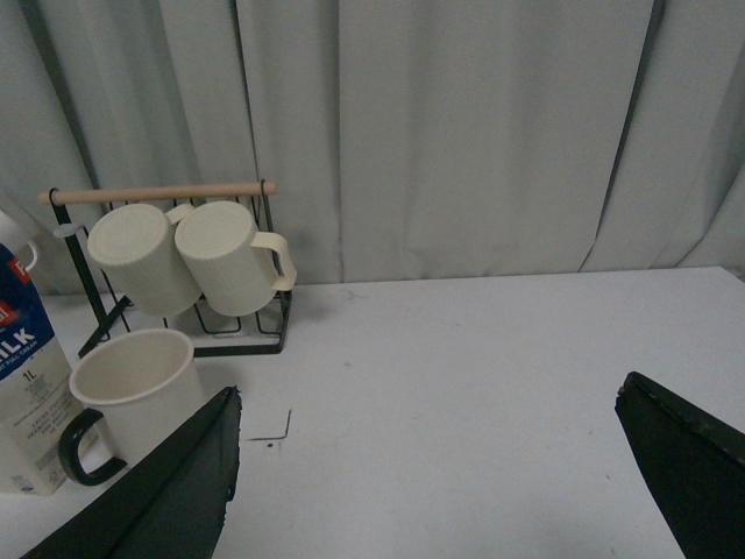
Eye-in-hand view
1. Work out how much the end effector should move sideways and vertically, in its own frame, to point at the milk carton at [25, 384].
26.6 centimeters left, 16.4 centimeters down
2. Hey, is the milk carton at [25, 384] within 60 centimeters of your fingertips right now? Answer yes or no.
Yes
